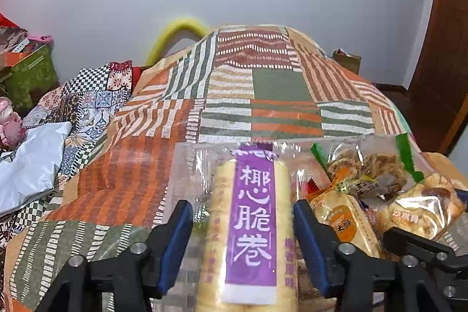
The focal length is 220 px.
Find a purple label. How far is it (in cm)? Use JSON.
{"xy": [250, 256], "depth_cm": 8.8}
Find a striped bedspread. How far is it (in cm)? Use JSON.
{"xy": [246, 83], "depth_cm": 41.9}
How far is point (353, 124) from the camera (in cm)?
36.7
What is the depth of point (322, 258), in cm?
7.0
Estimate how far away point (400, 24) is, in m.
1.41
